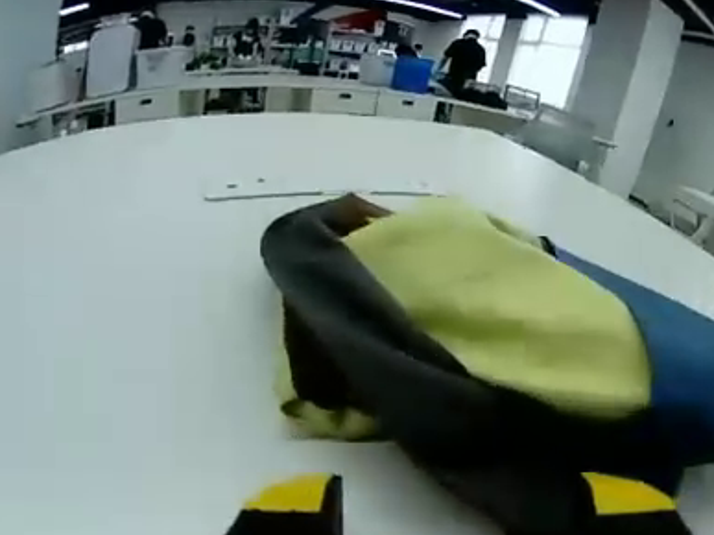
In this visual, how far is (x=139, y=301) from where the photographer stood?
22.9 cm

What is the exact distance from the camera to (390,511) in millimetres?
122

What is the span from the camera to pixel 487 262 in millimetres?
181

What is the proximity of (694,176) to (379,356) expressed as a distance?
4.956 m

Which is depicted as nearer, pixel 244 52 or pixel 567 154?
pixel 567 154

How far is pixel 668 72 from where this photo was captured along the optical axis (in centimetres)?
294.1

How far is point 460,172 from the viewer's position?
0.548 metres

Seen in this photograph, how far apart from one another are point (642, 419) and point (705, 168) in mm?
4875

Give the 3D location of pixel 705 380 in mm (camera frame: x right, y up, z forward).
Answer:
(136, -42, 103)

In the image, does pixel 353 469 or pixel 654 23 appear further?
pixel 654 23

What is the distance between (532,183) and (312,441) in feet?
1.811

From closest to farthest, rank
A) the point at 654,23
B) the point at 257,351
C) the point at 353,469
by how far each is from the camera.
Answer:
the point at 353,469 < the point at 257,351 < the point at 654,23

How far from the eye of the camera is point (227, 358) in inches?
7.52

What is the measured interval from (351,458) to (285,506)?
0.199ft

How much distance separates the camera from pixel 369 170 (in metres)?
0.496

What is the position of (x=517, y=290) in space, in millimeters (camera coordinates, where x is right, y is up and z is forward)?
(72, -10, 164)

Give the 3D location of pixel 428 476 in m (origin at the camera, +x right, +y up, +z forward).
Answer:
(0.025, -0.081, 0.135)

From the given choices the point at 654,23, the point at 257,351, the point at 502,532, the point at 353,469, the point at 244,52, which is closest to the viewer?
the point at 502,532

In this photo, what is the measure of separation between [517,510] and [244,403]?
0.408 feet

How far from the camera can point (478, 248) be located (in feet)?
0.615

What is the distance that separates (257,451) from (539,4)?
241.99 inches

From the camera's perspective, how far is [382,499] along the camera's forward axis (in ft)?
0.418

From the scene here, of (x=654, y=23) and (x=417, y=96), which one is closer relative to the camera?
(x=417, y=96)
